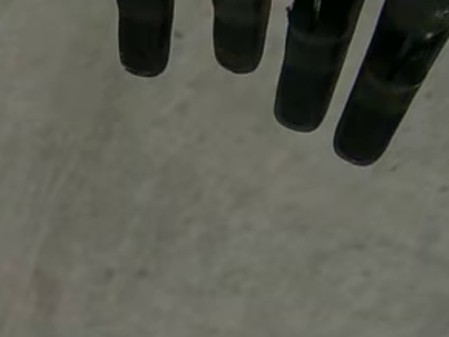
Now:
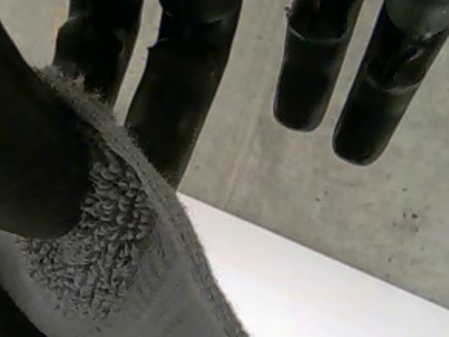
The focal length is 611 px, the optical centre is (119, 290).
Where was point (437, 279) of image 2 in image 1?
out of view
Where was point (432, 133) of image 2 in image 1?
[186, 299]
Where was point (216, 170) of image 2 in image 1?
out of view
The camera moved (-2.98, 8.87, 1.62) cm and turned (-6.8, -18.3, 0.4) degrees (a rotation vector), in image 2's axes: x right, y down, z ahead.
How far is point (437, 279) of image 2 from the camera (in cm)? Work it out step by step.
Same point in image 1: out of view, so can't triangulate
Depth by eye: about 64.1 cm
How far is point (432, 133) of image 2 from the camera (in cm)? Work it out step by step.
Same point in image 1: (186, 299)
Lens distortion: small
With the camera's turn undone = (186, 299) rotated by (6.8, 18.3, -0.4) degrees = (399, 222)
Shift in y = 222 - 133 = 89 px
Pixels from centre = 222 - 290 = -68 px
Depth = (focal length * move down - pixels from centre * move ahead) / shift = (611 * 8.87 - (-68) * 1.62) / 89 = (5419.57 - (-110.16)) / 89 = 5529.73 / 89 = 62.1 cm
